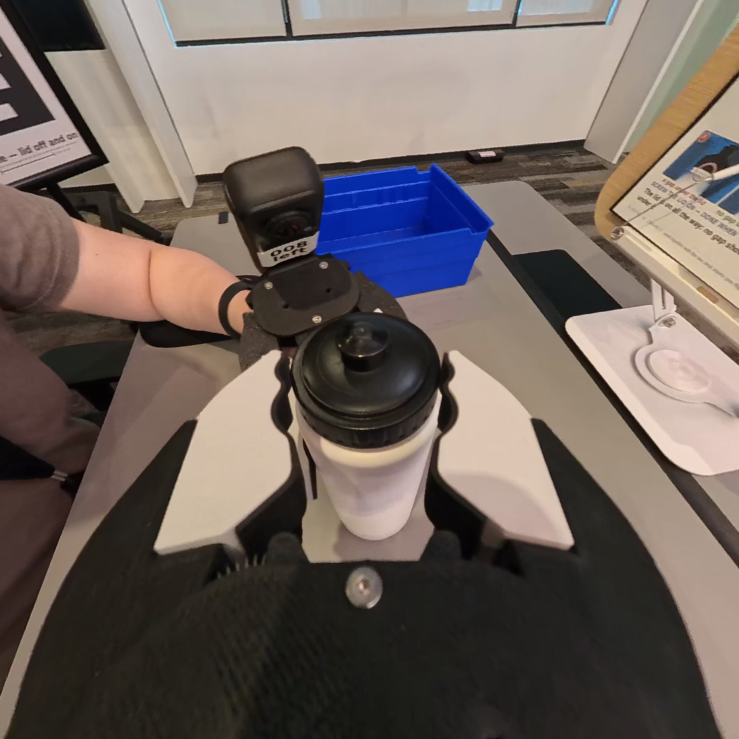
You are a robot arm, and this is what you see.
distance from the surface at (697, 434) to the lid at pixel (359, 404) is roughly 40.9 centimeters
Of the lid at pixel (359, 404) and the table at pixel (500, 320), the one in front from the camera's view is the lid.
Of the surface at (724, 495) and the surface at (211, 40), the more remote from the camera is the surface at (211, 40).
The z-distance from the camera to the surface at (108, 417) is 36.4 centimeters.
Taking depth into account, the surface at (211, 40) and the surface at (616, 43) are 286.2 centimeters apart.
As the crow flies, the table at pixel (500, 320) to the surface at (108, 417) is 51.4 centimeters.
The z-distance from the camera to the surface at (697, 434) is 32.7 centimeters.
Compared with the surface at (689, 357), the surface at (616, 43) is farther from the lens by 192.7 centimeters.
